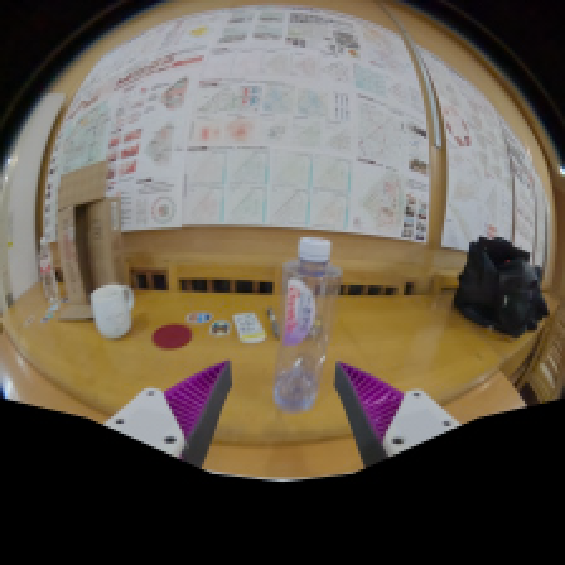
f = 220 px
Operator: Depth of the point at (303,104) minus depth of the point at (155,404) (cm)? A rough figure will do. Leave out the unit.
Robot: 42
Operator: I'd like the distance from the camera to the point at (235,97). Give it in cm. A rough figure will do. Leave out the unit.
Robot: 47
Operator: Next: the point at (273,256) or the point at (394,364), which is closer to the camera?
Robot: point at (394,364)
